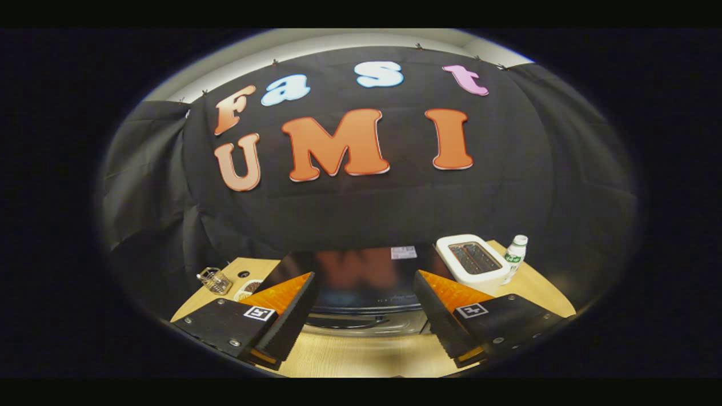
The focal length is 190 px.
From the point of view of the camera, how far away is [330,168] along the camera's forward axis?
633 mm

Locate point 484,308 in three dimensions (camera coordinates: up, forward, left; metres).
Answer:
(-0.066, 0.070, -0.068)

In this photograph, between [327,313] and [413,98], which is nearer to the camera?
[327,313]

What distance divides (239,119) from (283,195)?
0.452 m

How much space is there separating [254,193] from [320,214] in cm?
31.2

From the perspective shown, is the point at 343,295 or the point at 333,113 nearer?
the point at 343,295

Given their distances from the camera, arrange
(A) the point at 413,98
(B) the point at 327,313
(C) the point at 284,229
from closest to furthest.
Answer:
(B) the point at 327,313 < (A) the point at 413,98 < (C) the point at 284,229

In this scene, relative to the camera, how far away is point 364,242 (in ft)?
2.334

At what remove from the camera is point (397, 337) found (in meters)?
0.265

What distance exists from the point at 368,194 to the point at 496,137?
0.567 m

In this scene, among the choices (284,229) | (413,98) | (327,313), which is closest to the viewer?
(327,313)

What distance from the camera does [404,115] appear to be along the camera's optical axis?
556mm

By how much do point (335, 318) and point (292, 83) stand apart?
83.2 centimetres

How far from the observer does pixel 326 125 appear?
588 mm

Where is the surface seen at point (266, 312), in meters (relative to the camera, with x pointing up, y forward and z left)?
(-0.067, 0.075, 0.052)

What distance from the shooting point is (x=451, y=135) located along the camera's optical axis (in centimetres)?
56.1

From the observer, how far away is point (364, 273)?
33.2 centimetres

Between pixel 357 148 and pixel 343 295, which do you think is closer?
pixel 343 295

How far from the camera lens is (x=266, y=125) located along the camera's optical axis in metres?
0.603

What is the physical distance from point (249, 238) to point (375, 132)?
78.2 centimetres

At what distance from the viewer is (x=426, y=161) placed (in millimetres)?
596

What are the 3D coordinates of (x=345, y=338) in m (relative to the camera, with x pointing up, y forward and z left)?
(-0.312, 0.281, 0.033)

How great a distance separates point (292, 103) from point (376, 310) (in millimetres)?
750
